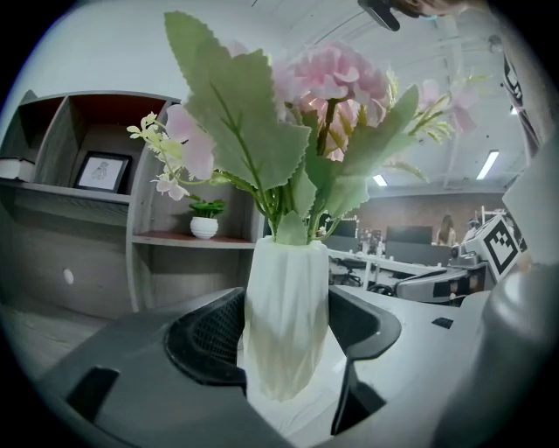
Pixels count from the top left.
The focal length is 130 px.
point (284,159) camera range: 72 mm
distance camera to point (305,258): 84 mm
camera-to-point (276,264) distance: 84 mm
